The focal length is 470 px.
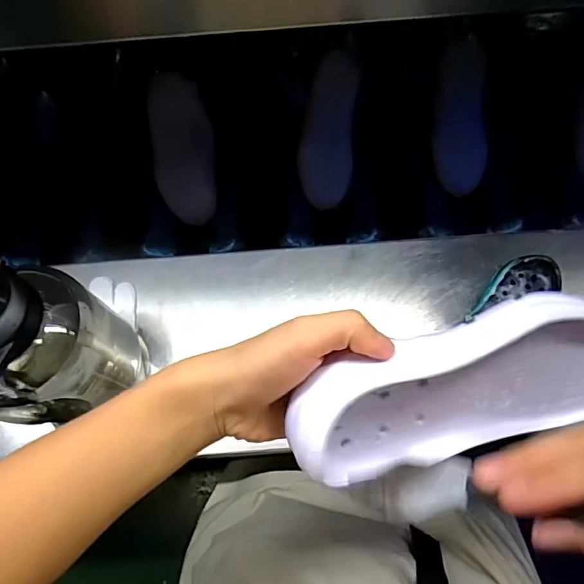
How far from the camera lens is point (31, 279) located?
1.327 ft

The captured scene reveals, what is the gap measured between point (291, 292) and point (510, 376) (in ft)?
1.031

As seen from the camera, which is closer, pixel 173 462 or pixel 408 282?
pixel 173 462

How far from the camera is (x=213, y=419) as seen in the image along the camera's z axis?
9.73 inches

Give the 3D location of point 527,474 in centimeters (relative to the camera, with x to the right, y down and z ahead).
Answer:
(9.5, 7.3, 18.9)

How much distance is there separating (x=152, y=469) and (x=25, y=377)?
8.81 inches

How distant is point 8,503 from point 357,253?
1.423 ft

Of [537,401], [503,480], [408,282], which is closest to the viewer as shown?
[503,480]

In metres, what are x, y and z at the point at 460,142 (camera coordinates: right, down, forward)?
(0.233, -0.207, 0.653)

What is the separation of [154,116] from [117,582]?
3.094 feet

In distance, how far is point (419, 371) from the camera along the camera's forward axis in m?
0.238

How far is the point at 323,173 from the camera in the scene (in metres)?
0.665

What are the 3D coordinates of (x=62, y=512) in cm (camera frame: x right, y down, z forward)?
(-12.0, 11.6, 24.7)

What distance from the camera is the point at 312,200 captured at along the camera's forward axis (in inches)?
25.90

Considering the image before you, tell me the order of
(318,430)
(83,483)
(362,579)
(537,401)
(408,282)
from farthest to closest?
(408,282) → (362,579) → (537,401) → (83,483) → (318,430)

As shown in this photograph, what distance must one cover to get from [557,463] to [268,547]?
303 mm

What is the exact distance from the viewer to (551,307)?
0.259m

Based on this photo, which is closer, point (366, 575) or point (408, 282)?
point (366, 575)

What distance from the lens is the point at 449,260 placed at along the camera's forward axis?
0.573m

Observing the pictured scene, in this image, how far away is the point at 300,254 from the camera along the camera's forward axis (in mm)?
580

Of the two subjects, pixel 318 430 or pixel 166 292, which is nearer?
pixel 318 430

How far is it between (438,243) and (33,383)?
18.26 inches

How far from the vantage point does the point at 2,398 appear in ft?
1.294
